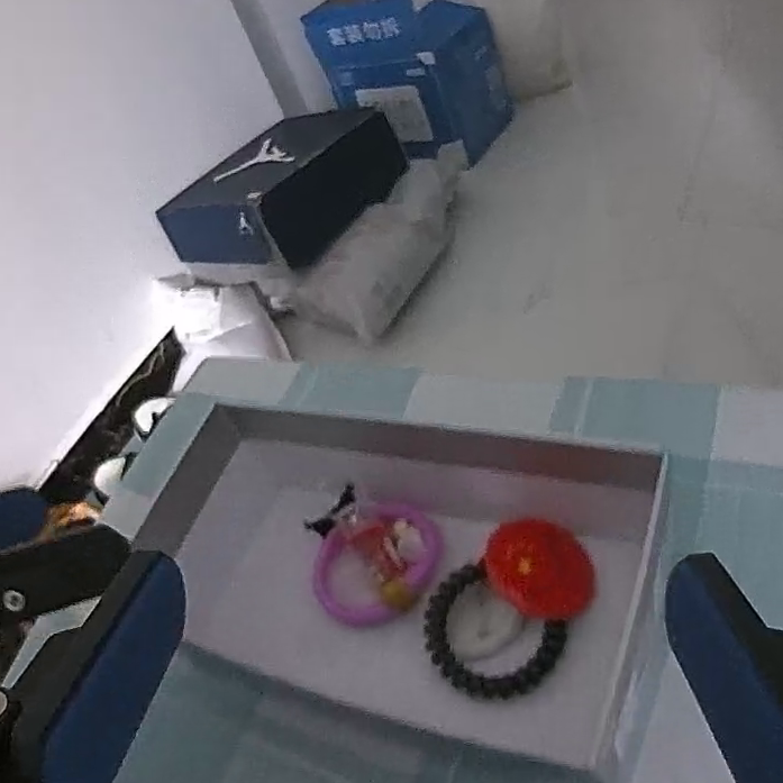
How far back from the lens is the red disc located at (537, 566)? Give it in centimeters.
Estimated at 23.0 centimeters.
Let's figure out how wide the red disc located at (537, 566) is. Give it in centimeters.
About 4.3 centimeters across.
